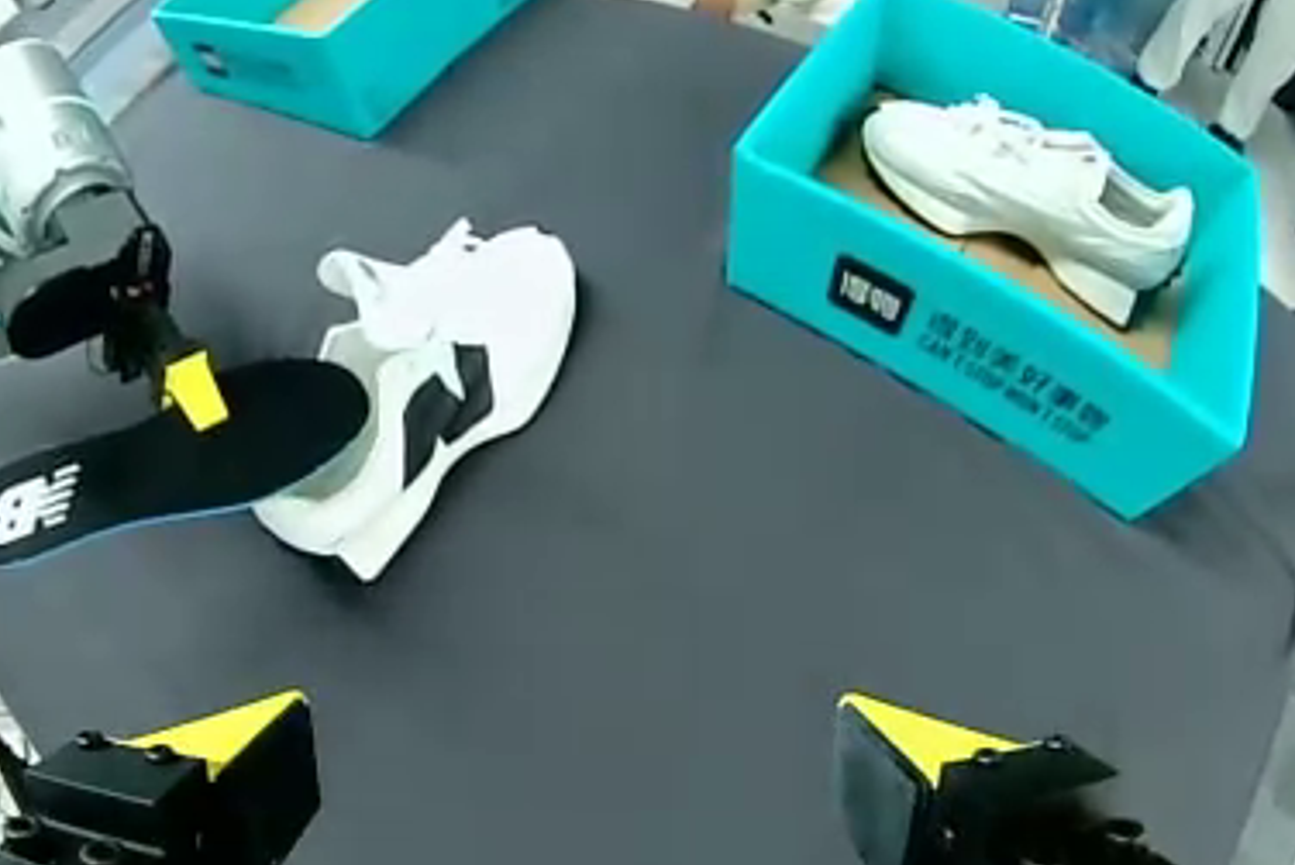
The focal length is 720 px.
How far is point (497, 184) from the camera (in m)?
0.615
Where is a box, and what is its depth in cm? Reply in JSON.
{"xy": [353, 63], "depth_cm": 59.2}
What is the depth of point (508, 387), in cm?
49.9
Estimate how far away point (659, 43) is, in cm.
67.4
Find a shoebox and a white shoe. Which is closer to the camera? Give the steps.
Shoebox: at (1138, 408), depth ≈ 34.0 cm
White shoe: at (459, 336), depth ≈ 46.6 cm
Comparison: 34.0 < 46.6
Closer to the camera: shoebox
